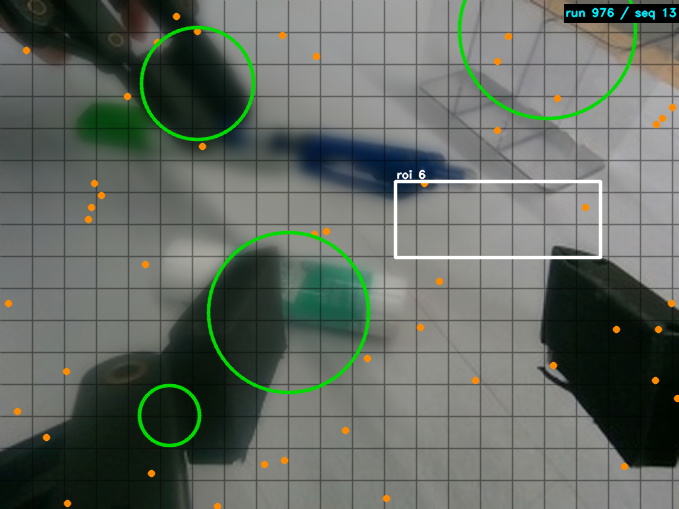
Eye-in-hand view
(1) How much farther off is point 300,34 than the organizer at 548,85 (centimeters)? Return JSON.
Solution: {"result_cm": 13.3}
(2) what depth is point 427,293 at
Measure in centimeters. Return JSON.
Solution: {"result_cm": 20.7}
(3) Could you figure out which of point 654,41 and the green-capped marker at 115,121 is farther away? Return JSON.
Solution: {"result": "green-capped marker at 115,121"}
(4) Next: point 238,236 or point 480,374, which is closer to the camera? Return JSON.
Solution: {"result": "point 480,374"}
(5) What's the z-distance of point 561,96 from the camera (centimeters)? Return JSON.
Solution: {"result_cm": 22.1}
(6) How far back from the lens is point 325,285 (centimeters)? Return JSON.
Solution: {"result_cm": 17.7}
